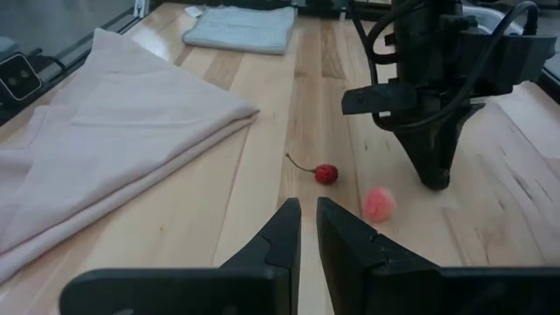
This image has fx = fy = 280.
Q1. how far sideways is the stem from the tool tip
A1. 0.020 metres right.

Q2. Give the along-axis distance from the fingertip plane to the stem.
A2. 0.173 metres.

